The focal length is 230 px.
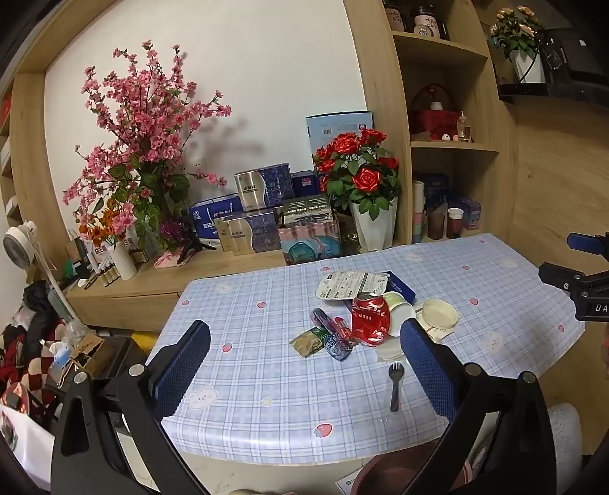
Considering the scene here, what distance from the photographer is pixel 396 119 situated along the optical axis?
60.8 cm

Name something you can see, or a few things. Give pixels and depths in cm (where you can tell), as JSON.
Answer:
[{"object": "table", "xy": [266, 418], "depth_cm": 32.9}, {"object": "rose pot", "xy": [361, 178], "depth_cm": 62.7}, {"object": "dark red bin", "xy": [396, 476]}, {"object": "crushed red can", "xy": [370, 320], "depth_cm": 42.6}, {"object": "black plastic fork", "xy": [396, 385], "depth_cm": 34.5}, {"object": "cream lid", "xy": [440, 313], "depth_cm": 46.0}]

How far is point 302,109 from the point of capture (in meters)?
0.872

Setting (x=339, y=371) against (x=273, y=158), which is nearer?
(x=339, y=371)

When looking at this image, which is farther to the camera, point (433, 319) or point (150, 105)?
point (150, 105)

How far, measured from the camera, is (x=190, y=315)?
61.1 cm

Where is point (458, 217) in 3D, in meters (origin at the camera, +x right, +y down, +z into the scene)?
(0.594, -0.134, 0.748)

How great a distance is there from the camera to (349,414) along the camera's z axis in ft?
1.039

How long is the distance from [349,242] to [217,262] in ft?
1.797

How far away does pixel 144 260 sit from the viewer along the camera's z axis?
109.8 centimetres

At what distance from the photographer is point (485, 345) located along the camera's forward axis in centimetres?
35.1

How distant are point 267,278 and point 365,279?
0.326 metres

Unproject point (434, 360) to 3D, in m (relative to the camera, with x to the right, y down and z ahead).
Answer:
(0.050, 0.041, 0.073)

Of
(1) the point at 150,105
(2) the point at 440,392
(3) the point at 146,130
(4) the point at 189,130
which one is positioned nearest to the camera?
(2) the point at 440,392

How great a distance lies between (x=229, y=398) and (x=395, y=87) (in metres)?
0.897

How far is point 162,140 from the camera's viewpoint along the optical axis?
67.7 centimetres

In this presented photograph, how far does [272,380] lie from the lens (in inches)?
15.84

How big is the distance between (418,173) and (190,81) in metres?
1.134
